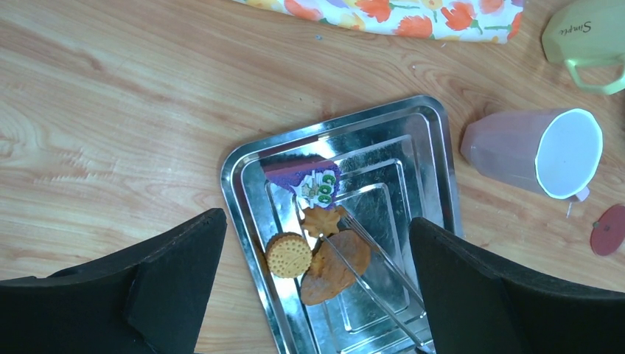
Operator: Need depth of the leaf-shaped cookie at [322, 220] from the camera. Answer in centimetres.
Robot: 34 centimetres.
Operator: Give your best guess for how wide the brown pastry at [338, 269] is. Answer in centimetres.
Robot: 6 centimetres.
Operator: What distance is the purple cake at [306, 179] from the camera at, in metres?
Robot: 0.30 metres.
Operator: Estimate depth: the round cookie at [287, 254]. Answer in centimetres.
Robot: 34 centimetres.
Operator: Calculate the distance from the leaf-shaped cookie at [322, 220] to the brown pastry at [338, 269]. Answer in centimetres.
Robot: 6 centimetres.
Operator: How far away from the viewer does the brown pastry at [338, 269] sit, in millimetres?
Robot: 344 millimetres.
